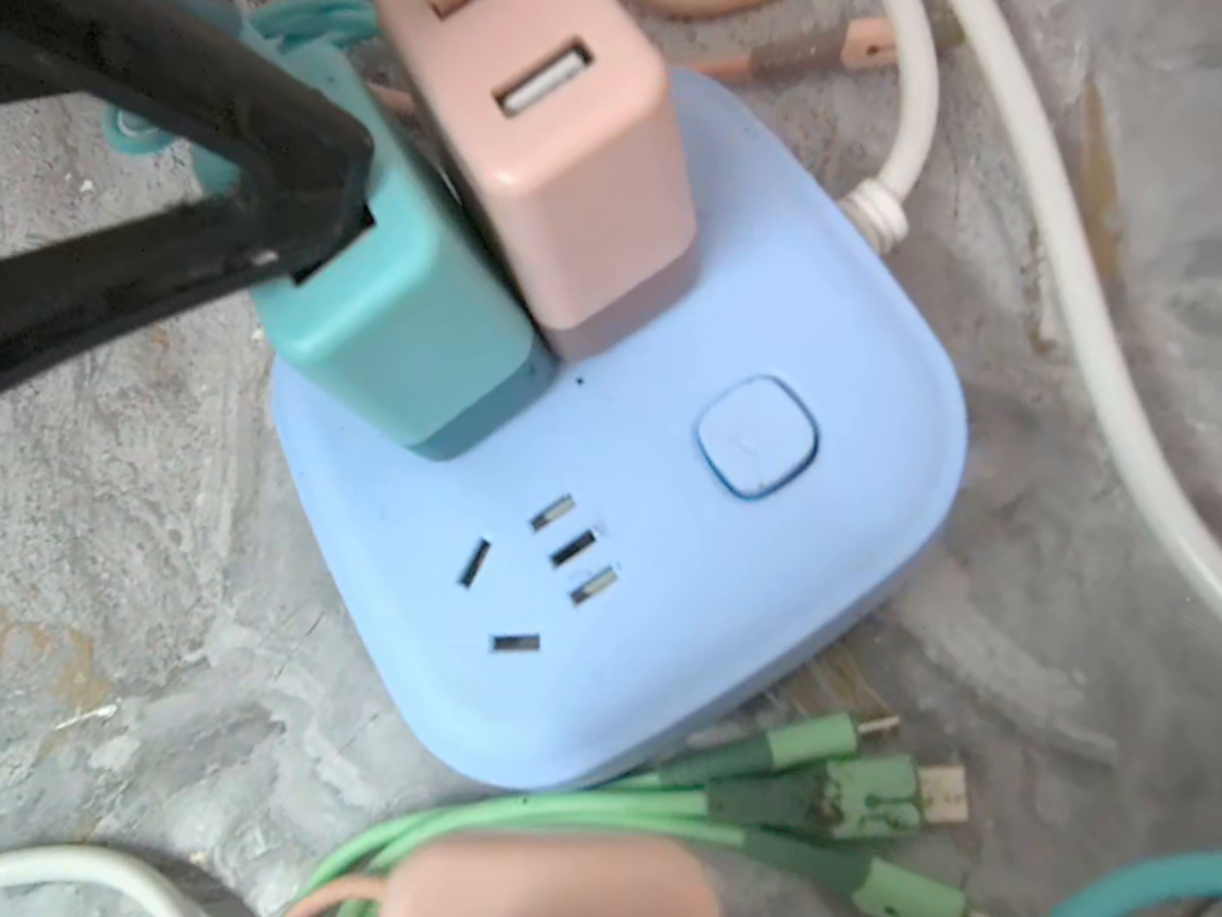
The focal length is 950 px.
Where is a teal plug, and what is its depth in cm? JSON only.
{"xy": [397, 324], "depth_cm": 11.8}
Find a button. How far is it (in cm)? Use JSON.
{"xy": [753, 430], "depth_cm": 13.8}
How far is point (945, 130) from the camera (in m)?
0.177
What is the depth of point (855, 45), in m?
0.185
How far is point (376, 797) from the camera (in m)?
0.174
